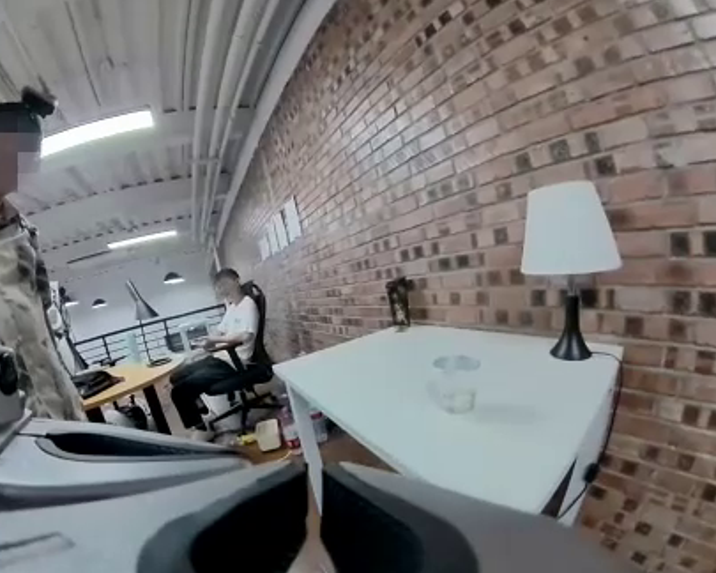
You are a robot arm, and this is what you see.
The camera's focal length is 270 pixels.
> How far is the surface at (324, 289) to the surface at (234, 91), in meters?
1.74
> How far is the surface at (114, 167) to the surface at (94, 207), in meters?
0.89
> How far is the surface at (243, 381) to the surface at (529, 308), in meters?
1.88
> What distance is the surface at (529, 308) from the camera at, in meters?
0.73
> Compare the depth of the surface at (131, 140) and the surface at (94, 207); which is closer to the camera?
surface at (131, 140)
> Compute the depth of the surface at (243, 381) in camera coordinates. Use meters.
1.83
> I'd like the distance from the camera to the surface at (114, 167). Use meters.
2.49
